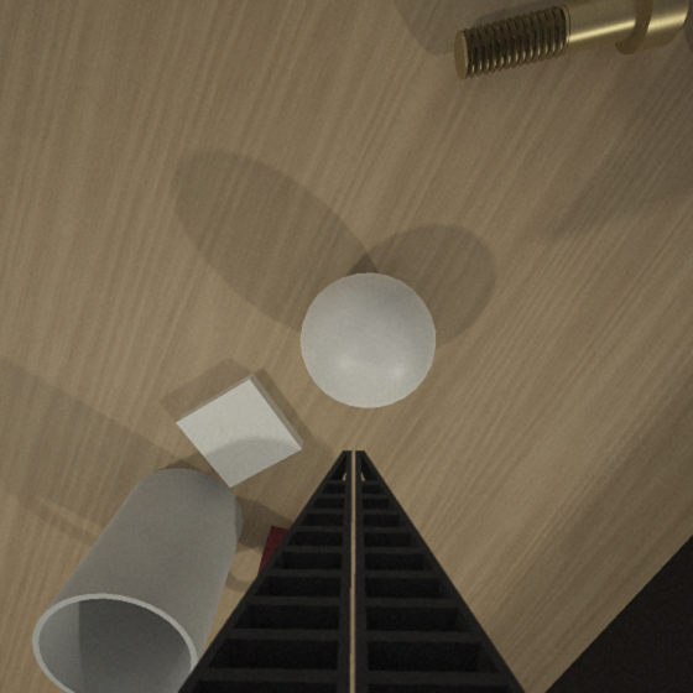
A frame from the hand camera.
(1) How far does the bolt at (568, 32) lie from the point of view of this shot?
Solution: approx. 19.2 cm
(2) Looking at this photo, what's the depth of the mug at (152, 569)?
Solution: approx. 22.2 cm
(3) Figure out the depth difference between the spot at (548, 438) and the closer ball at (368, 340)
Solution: approx. 9.1 cm
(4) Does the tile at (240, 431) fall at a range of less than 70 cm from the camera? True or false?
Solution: true
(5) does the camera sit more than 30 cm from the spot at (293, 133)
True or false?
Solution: false
